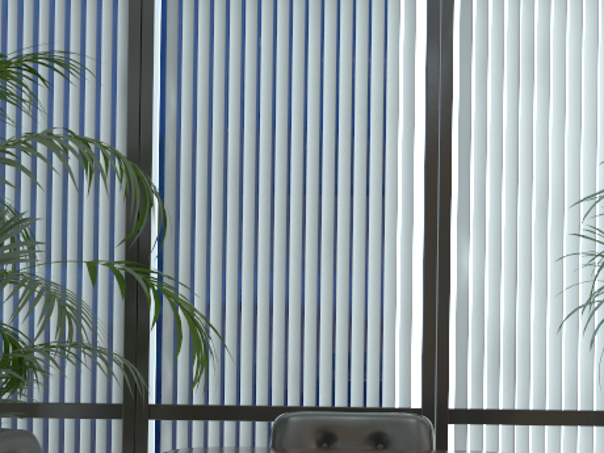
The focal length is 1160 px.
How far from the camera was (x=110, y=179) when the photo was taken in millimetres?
6104

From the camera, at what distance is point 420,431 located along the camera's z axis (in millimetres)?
4513

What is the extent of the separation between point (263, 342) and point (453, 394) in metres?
1.02

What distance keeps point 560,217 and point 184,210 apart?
76.1 inches

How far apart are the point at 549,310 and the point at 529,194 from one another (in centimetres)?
60

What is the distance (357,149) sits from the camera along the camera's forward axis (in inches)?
236

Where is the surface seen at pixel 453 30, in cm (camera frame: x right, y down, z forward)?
(77, -98, 591)

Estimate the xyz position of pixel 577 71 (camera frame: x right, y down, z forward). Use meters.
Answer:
(1.41, -0.79, 5.96)

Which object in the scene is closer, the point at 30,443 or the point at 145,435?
the point at 30,443

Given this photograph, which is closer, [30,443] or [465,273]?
[30,443]

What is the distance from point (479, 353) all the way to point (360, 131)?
130 cm

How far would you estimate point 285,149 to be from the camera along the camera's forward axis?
600 cm

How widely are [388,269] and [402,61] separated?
1.09 meters

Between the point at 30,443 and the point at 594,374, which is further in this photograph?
the point at 594,374

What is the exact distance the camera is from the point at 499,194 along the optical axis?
5.92 m

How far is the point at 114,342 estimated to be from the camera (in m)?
6.01

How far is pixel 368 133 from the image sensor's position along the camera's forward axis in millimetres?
6049

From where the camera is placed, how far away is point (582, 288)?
19.4ft

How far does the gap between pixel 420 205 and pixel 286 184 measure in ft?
2.31

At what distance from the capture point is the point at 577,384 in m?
5.82

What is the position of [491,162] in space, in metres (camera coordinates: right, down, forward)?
(0.98, -0.33, 5.97)
